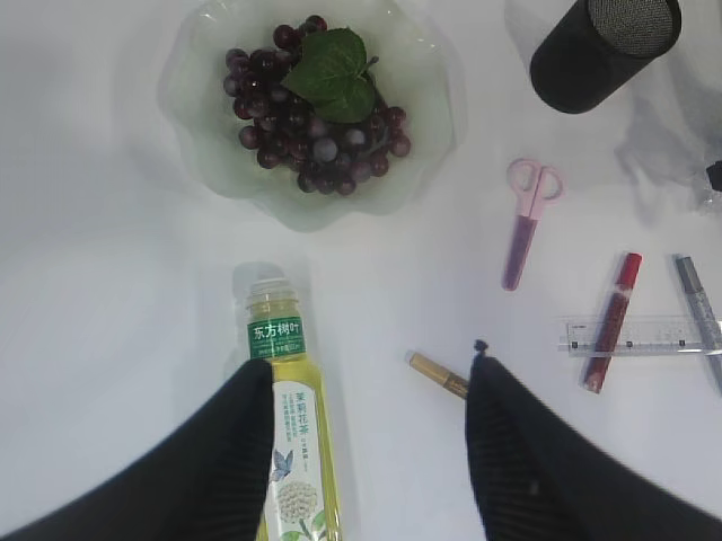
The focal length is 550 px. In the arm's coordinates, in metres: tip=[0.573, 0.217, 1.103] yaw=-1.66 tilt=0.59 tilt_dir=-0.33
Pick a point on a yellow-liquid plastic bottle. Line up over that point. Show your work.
Yellow-liquid plastic bottle: pixel (301, 502)
Where the gripper would land: (303, 375)
Offset right in the image ≈ 0.001 m
Offset up in the image ≈ -0.082 m
Image right, in the arm's axes = (cos(yaw), sin(yaw)) = (cos(-1.66), sin(-1.66)) = (-0.089, -0.996)
Image up, in the arm's axes = (-sin(yaw), cos(yaw)) = (0.996, -0.089)
Move = offset right * image right + offset up * image up = 0.001 * (-0.089, -0.996) + (-0.082) * (0.996, -0.089) = (-0.082, 0.006) m
Target = tip + move = (0.573, 0.217) + (-0.082, 0.006) = (0.491, 0.223) m
Distance to move = sqrt((-0.082)^2 + 0.006^2) = 0.082 m
Already lined up (within 0.02 m)? 0.082 >= 0.02, so no
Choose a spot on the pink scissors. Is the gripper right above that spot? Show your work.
Pink scissors: pixel (537, 185)
Where the gripper would land: (303, 375)
Offset right in the image ≈ 0.212 m
Offset up in the image ≈ 0.172 m
Image right, in the arm's axes = (cos(yaw), sin(yaw)) = (cos(-1.66), sin(-1.66)) = (-0.089, -0.996)
Image up, in the arm's axes = (-sin(yaw), cos(yaw)) = (0.996, -0.089)
Move = offset right * image right + offset up * image up = 0.212 * (-0.089, -0.996) + 0.172 * (0.996, -0.089) = (0.152, -0.226) m
Target = tip + move = (0.573, 0.217) + (0.152, -0.226) = (0.725, -0.009) m
Distance to move = sqrt(0.152^2 + (-0.226)^2) = 0.272 m
Lined up (within 0.02 m)? 0.272 >= 0.02, so no
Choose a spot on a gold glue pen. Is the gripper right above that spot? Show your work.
Gold glue pen: pixel (452, 382)
Where the gripper would land: (303, 375)
Offset right in the image ≈ 0.124 m
Offset up in the image ≈ -0.005 m
Image right, in the arm's axes = (cos(yaw), sin(yaw)) = (cos(-1.66), sin(-1.66)) = (-0.089, -0.996)
Image up, in the arm's axes = (-sin(yaw), cos(yaw)) = (0.996, -0.089)
Move = offset right * image right + offset up * image up = 0.124 * (-0.089, -0.996) + (-0.005) * (0.996, -0.089) = (-0.016, -0.123) m
Target = tip + move = (0.573, 0.217) + (-0.016, -0.123) = (0.557, 0.094) m
Distance to move = sqrt((-0.016)^2 + (-0.123)^2) = 0.124 m
Lined up (within 0.02 m)? 0.124 >= 0.02, so no
